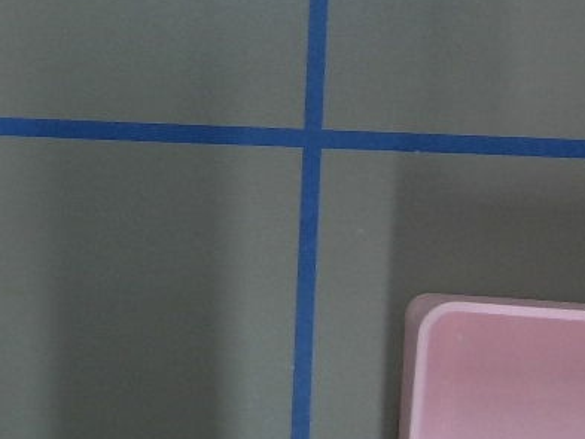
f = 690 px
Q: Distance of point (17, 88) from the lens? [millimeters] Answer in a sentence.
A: The distance from the camera to point (17, 88) is 378 millimetres.
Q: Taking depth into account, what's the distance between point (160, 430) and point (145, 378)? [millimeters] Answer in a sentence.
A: Point (160, 430) and point (145, 378) are 30 millimetres apart.
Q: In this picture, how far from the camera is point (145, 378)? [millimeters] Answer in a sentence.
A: Point (145, 378) lies at roughly 379 millimetres from the camera.
